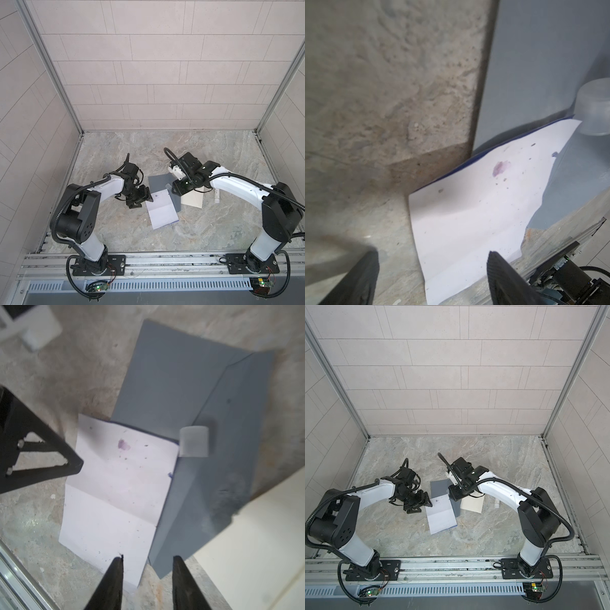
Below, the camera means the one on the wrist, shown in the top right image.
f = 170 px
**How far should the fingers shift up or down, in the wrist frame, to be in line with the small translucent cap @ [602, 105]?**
In the end effector frame, the vertical misalignment between the approach axis and the small translucent cap @ [602, 105] is 71 millimeters up.

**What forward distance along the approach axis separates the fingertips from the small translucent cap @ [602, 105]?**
In the pointing direction, the distance still to close between the jaws and the small translucent cap @ [602, 105] is 38 millimeters.

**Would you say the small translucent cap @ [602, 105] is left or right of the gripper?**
From the hand's current position, the small translucent cap @ [602, 105] is to the right.

